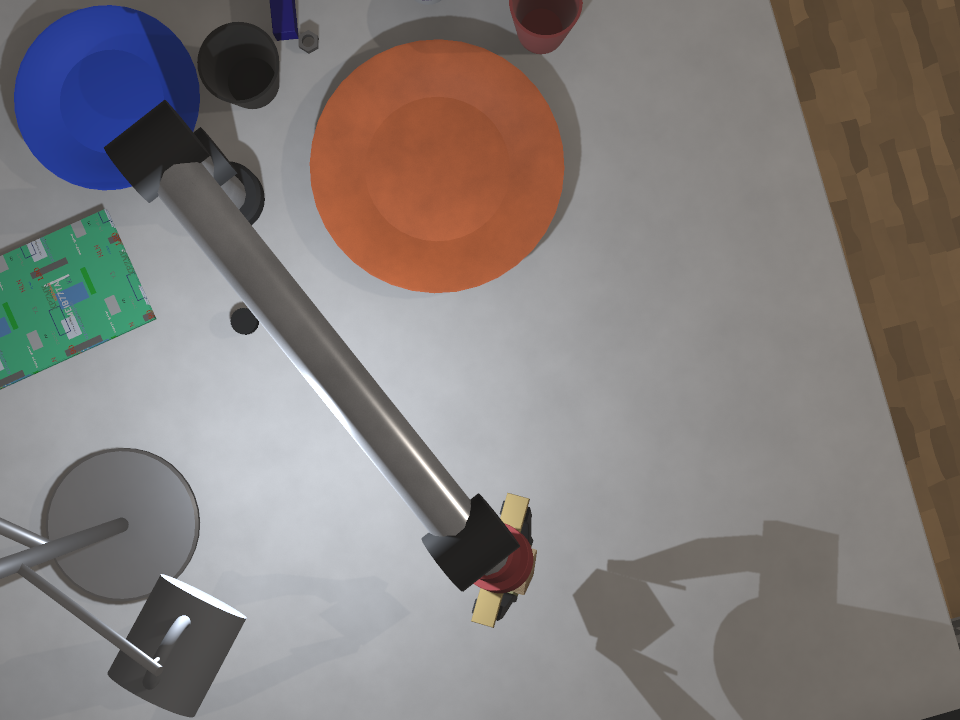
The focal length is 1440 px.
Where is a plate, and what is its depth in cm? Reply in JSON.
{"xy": [99, 89], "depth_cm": 146.8}
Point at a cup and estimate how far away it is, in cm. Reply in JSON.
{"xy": [240, 65], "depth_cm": 146.9}
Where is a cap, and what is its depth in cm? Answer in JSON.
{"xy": [244, 321], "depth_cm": 145.0}
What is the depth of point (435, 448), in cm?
146.3
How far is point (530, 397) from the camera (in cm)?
146.4
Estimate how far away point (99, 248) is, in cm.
145.9
